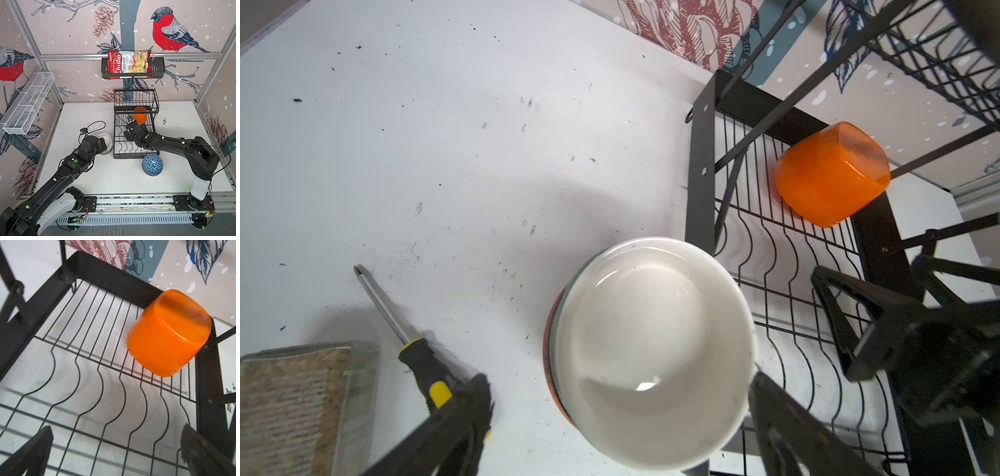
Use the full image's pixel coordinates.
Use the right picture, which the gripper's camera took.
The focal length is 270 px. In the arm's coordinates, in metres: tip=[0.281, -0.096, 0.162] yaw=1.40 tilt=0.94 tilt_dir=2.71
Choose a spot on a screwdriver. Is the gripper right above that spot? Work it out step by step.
Screwdriver: pixel (424, 363)
Where the gripper would land: (578, 379)
Error right in the picture ≈ -0.095 m
Error up in the picture ≈ 0.008 m
Picture right, in the arm's axes = (cos(yaw), sin(yaw)) = (cos(1.40), sin(1.40)) = (0.170, 0.985)
Picture up, in the arm's axes = (-sin(yaw), cos(yaw)) = (-0.985, 0.170)
Move = error right · picture right + error up · picture up = -0.095 · (0.170, 0.985) + 0.008 · (-0.985, 0.170) = (-0.024, -0.092) m
Goal = tip + move = (0.281, -0.096) + (-0.024, -0.092) = (0.257, -0.188) m
Distance to move = √((-0.024)² + (-0.092)²) = 0.095 m
Lined up (within 0.02 m)? 0.095 ≥ 0.02, so no
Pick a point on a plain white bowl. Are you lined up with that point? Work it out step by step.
Plain white bowl: pixel (651, 350)
Where the gripper would land: (578, 379)
Error right in the picture ≈ 0.044 m
Error up in the picture ≈ 0.014 m
Picture right, in the arm's axes = (cos(yaw), sin(yaw)) = (cos(1.40), sin(1.40)) = (0.170, 0.985)
Picture up, in the arm's axes = (-sin(yaw), cos(yaw)) = (-0.985, 0.170)
Move = error right · picture right + error up · picture up = 0.044 · (0.170, 0.985) + 0.014 · (-0.985, 0.170) = (-0.006, 0.046) m
Goal = tip + move = (0.281, -0.096) + (-0.006, 0.046) = (0.275, -0.050) m
Distance to move = √((-0.006)² + 0.046²) = 0.046 m
Lined up (within 0.02 m)? 0.046 ≥ 0.02, so no
